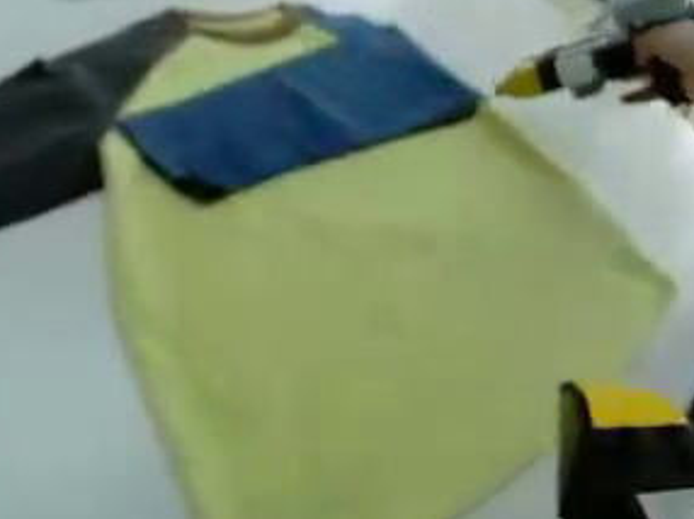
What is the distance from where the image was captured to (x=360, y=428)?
230mm

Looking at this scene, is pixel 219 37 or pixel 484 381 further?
pixel 219 37

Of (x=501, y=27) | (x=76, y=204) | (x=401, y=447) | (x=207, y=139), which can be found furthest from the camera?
(x=501, y=27)

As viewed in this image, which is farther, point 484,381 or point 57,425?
point 484,381

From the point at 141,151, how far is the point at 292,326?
142mm

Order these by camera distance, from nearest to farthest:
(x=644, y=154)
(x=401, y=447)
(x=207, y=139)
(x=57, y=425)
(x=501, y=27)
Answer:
(x=57, y=425) → (x=401, y=447) → (x=207, y=139) → (x=644, y=154) → (x=501, y=27)

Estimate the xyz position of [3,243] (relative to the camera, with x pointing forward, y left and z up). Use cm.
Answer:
(22.5, 17.6, 0.2)

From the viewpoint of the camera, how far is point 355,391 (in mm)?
240

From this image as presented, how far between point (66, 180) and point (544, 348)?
0.29m

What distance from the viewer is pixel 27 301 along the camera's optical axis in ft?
0.70

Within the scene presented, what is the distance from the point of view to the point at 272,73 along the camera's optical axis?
1.245 feet

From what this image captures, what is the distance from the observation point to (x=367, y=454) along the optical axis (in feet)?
0.73

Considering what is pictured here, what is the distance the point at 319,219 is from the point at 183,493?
6.77 inches

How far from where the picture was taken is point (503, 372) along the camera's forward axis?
0.27 m

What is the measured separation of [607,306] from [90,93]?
1.271ft

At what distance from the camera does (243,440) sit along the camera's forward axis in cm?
21.0

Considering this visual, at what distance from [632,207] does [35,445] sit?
18.56 inches

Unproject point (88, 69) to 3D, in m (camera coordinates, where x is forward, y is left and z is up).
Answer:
(0.325, 0.188, 0.137)

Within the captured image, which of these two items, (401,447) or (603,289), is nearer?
(401,447)

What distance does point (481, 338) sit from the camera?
28.2cm

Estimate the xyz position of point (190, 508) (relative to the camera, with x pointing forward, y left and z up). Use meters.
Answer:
(0.185, 0.058, -0.103)

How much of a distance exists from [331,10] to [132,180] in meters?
0.33

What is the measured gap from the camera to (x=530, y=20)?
66.9cm
